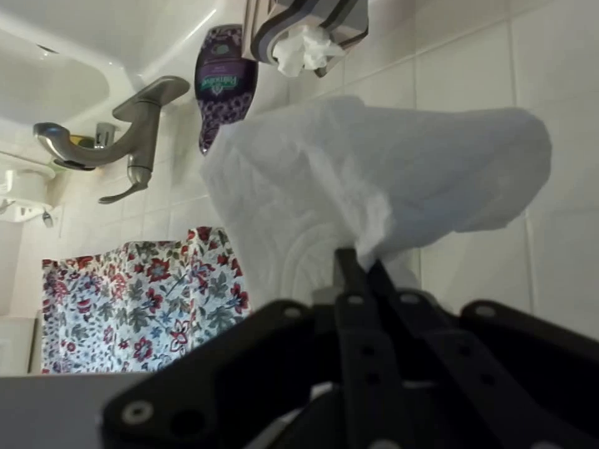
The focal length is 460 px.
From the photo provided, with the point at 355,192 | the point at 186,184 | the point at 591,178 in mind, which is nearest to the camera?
the point at 355,192

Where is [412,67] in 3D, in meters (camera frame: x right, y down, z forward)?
(0.145, -0.203, 0.599)

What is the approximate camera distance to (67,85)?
1157mm

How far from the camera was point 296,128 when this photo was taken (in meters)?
0.176

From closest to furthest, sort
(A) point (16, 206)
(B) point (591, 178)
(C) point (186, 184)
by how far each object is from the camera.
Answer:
(B) point (591, 178)
(C) point (186, 184)
(A) point (16, 206)

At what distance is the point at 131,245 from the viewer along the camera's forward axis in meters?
0.805

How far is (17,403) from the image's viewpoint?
0.699 feet

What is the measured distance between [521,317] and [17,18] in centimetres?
95.1

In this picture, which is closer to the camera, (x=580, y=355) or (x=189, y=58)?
(x=580, y=355)

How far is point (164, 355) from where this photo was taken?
751 mm

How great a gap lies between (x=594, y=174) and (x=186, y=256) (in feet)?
1.774

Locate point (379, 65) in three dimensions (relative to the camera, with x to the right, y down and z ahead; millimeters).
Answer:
(109, -219, 636)

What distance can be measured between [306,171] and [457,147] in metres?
0.055

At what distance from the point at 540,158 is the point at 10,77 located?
1337mm

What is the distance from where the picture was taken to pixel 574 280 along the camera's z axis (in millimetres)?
435

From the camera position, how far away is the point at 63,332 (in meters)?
1.001

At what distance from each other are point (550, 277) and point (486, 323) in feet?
1.255

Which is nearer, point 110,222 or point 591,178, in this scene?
point 591,178

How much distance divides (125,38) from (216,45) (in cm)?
31.5

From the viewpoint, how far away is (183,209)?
92.3 centimetres

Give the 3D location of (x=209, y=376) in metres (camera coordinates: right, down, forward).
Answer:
(-0.019, 0.032, 0.094)

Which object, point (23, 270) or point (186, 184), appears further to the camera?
point (23, 270)

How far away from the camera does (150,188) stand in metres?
1.039
